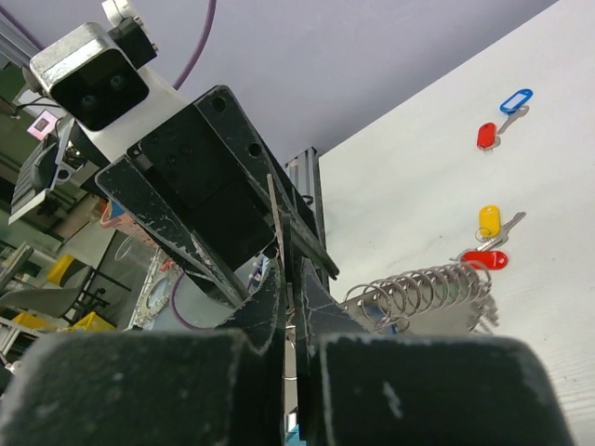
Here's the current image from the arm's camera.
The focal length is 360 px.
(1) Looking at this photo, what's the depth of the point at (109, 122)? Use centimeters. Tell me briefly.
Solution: The camera sees the point at (109, 122) at a depth of 20.5 cm.
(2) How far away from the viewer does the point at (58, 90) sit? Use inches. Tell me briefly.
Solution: The distance from the camera to the point at (58, 90) is 6.8 in.
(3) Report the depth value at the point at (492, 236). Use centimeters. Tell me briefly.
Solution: The distance from the camera to the point at (492, 236) is 41.4 cm.
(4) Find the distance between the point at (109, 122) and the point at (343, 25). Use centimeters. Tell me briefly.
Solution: The point at (109, 122) and the point at (343, 25) are 58.1 cm apart.
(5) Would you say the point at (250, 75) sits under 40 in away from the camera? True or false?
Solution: true
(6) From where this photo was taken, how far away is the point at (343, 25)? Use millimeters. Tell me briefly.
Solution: The range from the camera to the point at (343, 25) is 660 mm.
